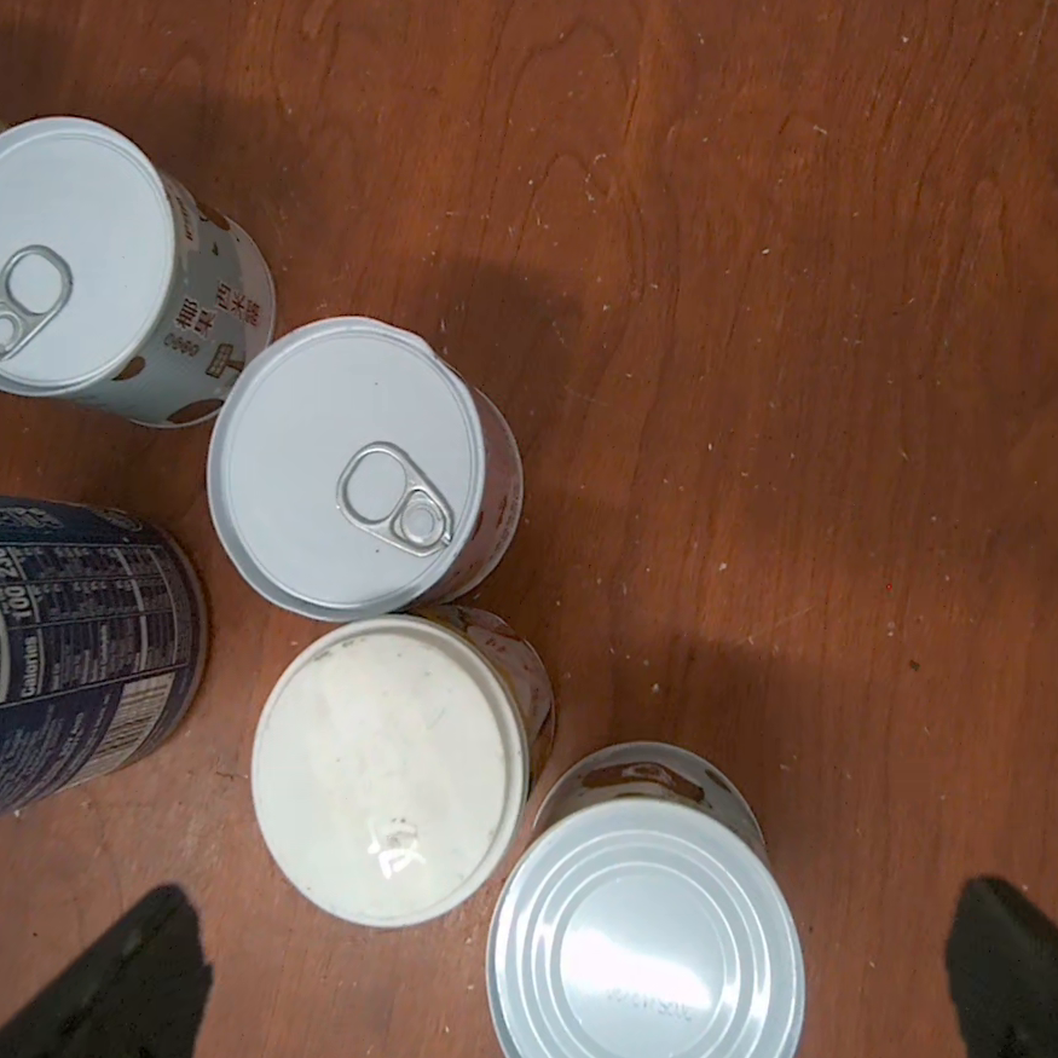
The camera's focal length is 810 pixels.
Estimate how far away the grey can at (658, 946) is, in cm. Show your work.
Real span ≈ 7.4 cm
Edges: (490, 1008), (785, 900)
Span in pixels = sqrt((785 - 490)^2 + (1008 - 900)^2) = 314 px
Depth = focal length * real span / span in pixels = 810 * 7.4 / 314 = 19.1 cm
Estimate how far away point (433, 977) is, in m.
0.256
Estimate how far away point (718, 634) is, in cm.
25.7
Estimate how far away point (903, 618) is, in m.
0.252
